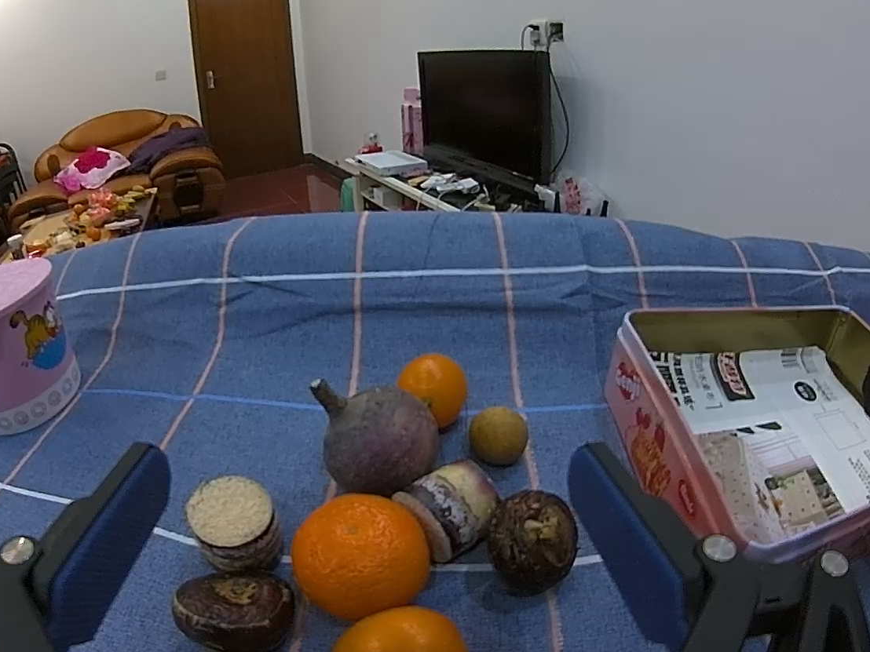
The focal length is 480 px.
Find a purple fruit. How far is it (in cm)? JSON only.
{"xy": [382, 434], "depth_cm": 17.9}
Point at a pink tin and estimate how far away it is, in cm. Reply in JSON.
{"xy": [666, 459], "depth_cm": 16.2}
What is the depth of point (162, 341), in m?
0.307
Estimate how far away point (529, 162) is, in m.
1.503
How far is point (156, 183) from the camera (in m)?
2.894
